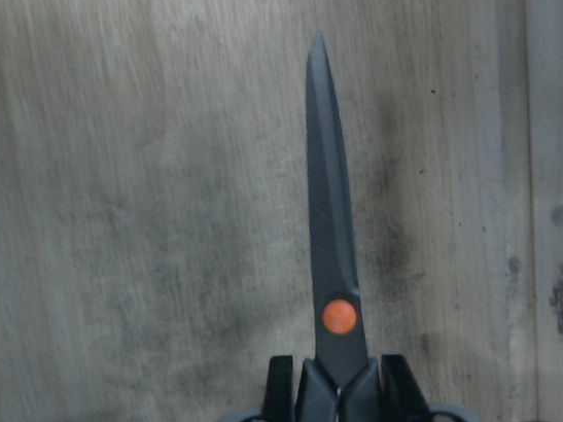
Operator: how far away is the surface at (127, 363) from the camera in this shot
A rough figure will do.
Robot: 18 centimeters
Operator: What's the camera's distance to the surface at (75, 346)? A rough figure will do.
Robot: 18 centimeters
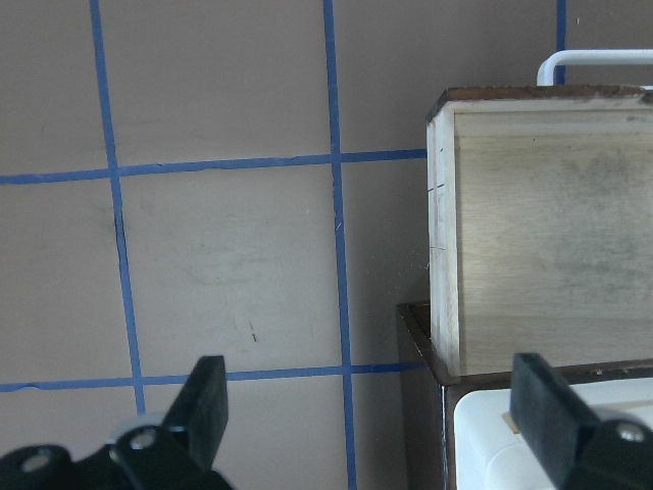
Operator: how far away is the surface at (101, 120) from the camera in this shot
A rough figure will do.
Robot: 50 centimeters
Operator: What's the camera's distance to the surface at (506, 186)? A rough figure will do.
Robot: 40 centimeters
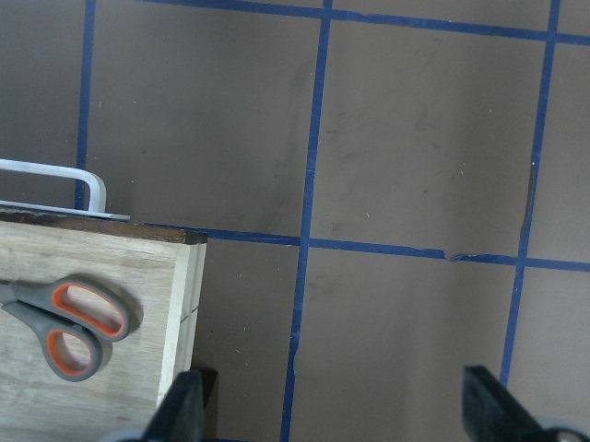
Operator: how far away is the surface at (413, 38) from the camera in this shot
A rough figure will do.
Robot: 44 centimeters
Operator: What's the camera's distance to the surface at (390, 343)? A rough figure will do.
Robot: 48 centimeters
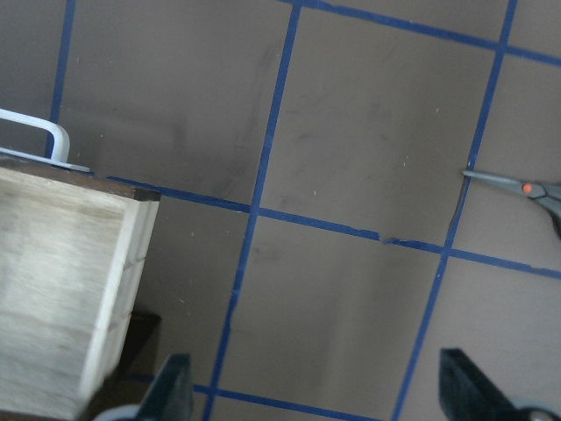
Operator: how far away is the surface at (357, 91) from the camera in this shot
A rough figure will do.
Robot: 46 centimeters
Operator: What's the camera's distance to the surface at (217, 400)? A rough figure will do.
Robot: 52 centimeters
